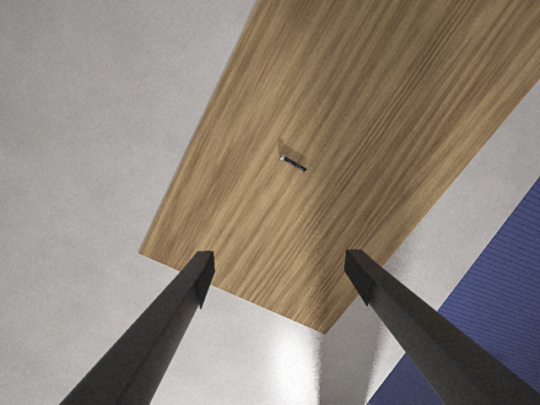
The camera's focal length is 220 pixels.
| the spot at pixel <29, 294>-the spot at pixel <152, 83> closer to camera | The spot at pixel <152, 83>. |
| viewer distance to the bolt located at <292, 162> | 22.8 cm. |
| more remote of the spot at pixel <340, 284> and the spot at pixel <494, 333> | The spot at pixel <494, 333>. |
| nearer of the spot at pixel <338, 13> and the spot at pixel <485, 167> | The spot at pixel <338, 13>. |
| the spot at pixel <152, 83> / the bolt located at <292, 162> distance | 15.2 cm. |
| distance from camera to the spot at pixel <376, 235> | 26.6 cm. |
